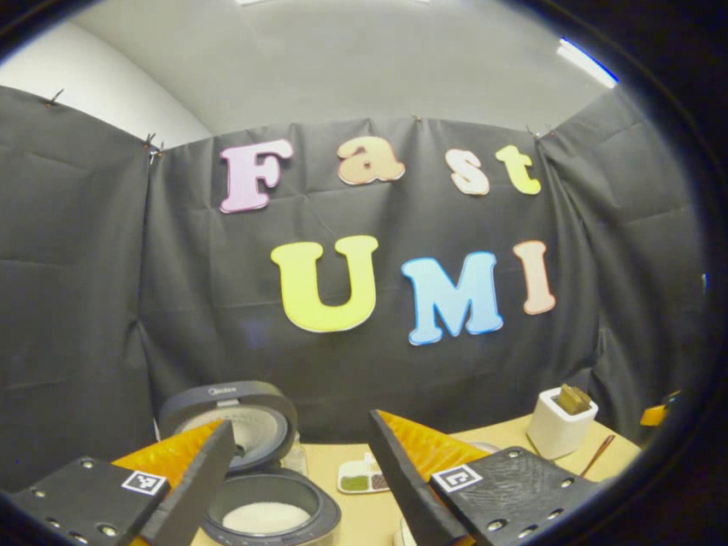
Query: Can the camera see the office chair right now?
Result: No.
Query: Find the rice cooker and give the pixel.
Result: [268, 485]
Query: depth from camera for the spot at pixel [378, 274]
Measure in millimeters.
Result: 899 millimeters.
